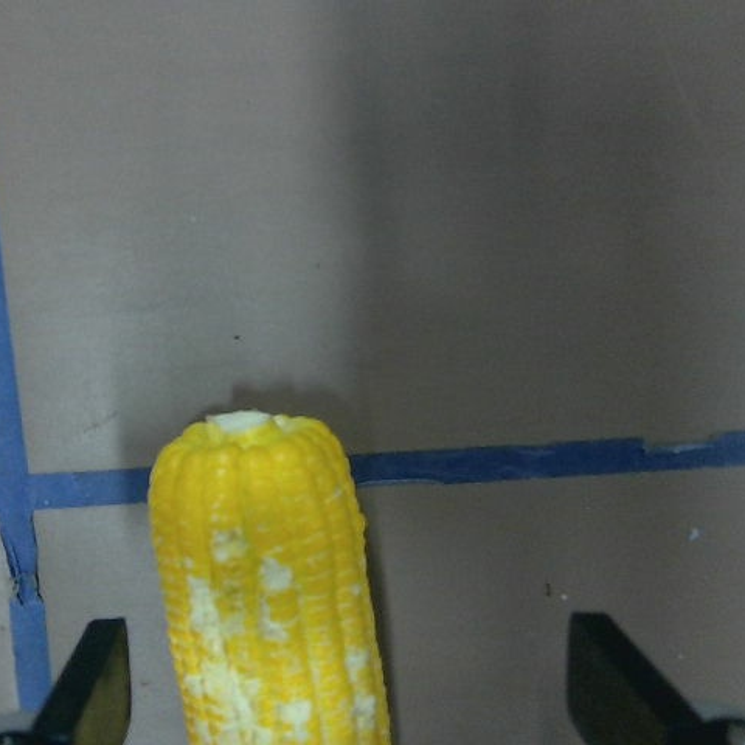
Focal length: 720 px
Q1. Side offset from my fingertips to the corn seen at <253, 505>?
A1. Left by 20 mm.

